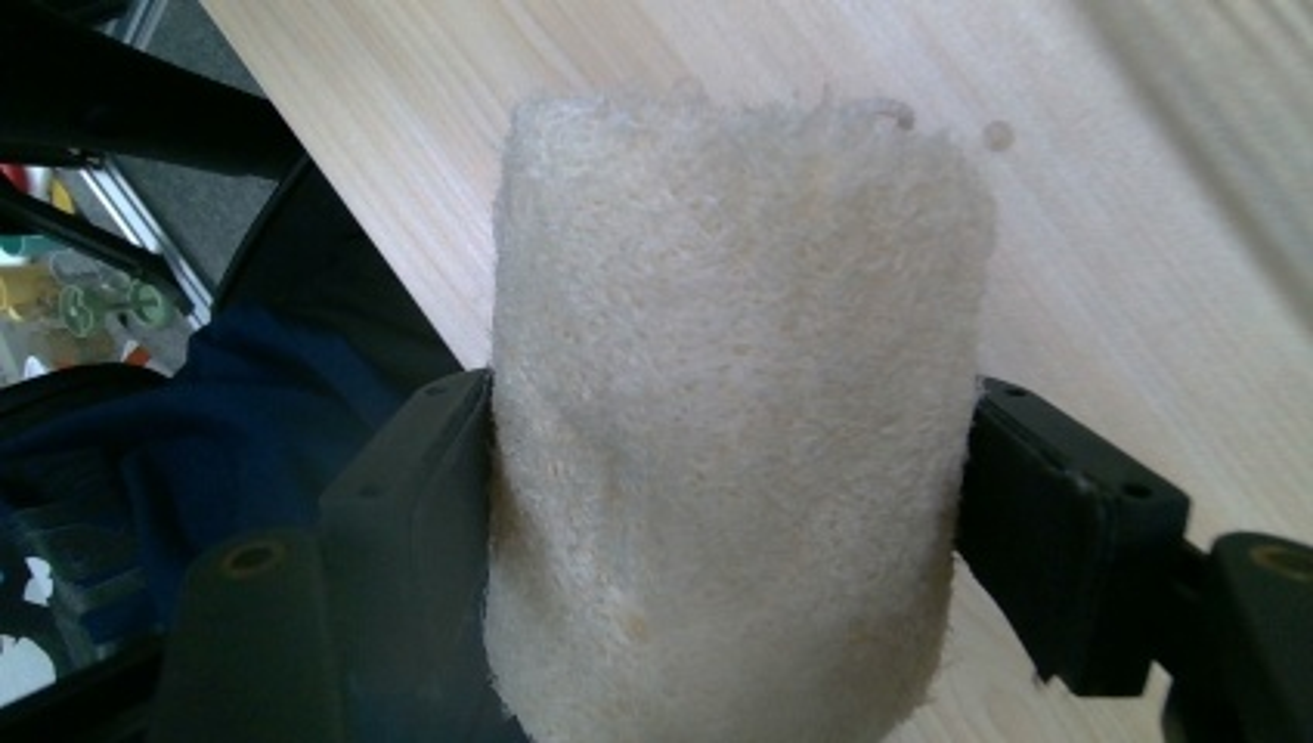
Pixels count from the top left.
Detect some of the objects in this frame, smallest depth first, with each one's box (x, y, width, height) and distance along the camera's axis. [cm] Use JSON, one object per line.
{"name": "dark blue cloth", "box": [0, 306, 409, 319], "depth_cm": 29.7}
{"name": "green plastic object", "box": [59, 282, 114, 55], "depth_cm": 120.2}

